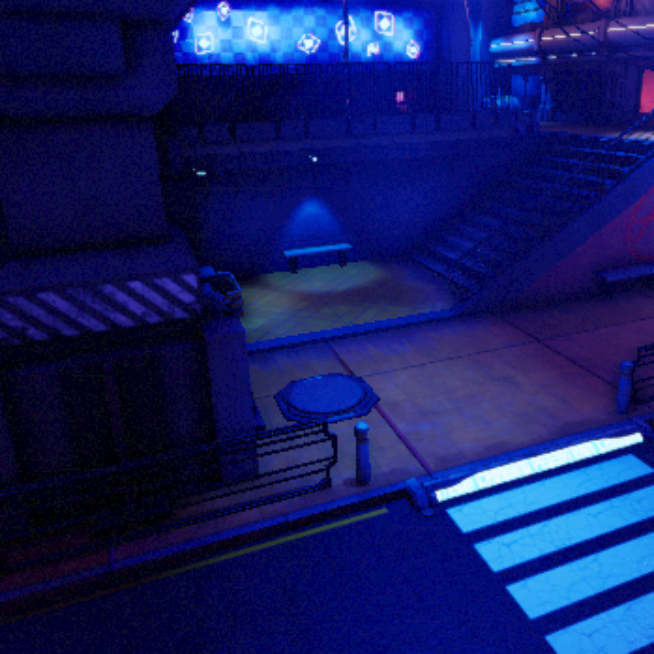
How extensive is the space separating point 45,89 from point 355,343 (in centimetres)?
937

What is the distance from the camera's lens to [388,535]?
9.33 metres

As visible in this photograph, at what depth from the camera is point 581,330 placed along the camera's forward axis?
607 inches

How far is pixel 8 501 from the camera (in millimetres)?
9349

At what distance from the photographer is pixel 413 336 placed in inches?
620

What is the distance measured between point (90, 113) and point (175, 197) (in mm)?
4967

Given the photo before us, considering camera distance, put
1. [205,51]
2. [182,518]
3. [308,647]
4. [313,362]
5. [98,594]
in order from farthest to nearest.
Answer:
1. [205,51]
2. [313,362]
3. [182,518]
4. [98,594]
5. [308,647]

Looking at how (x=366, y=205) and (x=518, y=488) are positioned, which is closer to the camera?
(x=518, y=488)

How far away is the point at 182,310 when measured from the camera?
976 centimetres

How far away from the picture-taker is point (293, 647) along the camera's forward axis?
770cm

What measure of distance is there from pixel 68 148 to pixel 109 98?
3.13ft

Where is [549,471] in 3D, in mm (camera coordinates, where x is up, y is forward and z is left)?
(-2460, 10392, -3906)

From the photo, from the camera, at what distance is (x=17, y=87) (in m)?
8.03

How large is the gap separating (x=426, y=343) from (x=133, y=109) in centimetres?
919

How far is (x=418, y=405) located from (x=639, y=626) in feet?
18.7

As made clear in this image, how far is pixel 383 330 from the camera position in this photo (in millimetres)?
16124

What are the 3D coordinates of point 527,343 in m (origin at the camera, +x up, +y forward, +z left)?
(-0.37, 14.88, -5.11)

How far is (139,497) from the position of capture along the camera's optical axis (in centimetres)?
1004

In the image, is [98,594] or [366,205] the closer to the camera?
[98,594]

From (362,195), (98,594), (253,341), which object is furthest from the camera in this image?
(362,195)

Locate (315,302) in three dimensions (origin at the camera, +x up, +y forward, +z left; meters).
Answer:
(0.82, 18.29, 0.27)

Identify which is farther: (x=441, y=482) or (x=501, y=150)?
(x=501, y=150)

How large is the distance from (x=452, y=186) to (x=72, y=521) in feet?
58.3
